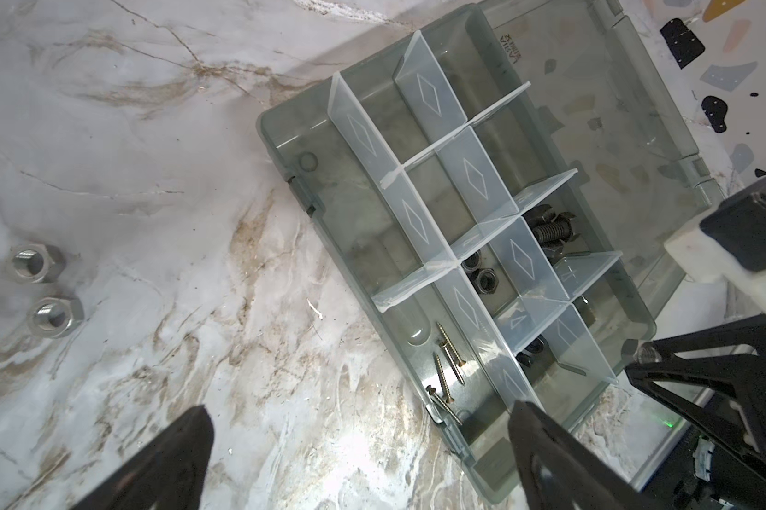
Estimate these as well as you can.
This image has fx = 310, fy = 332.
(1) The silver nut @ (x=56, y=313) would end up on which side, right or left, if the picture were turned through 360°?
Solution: left
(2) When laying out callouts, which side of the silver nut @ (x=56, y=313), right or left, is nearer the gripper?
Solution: right
